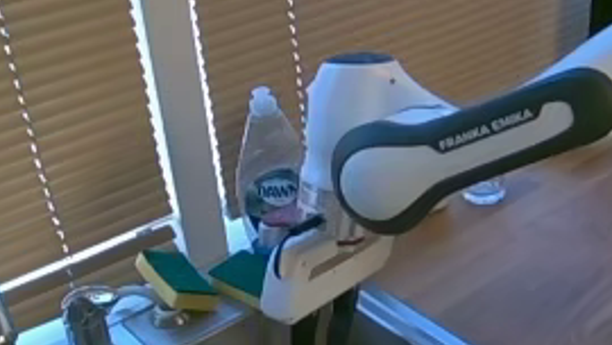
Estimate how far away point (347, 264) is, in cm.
95.8
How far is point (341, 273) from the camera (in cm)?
95.0
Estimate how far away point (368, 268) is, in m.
1.003
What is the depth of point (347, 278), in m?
0.966
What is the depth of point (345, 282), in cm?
96.5
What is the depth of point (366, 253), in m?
0.988
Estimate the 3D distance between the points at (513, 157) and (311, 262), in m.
0.251
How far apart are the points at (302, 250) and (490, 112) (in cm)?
24.6
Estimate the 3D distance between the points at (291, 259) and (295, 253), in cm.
0.8
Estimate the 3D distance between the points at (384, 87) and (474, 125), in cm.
14.8
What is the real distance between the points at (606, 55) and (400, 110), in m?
0.220
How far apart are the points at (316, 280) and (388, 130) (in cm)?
20.8
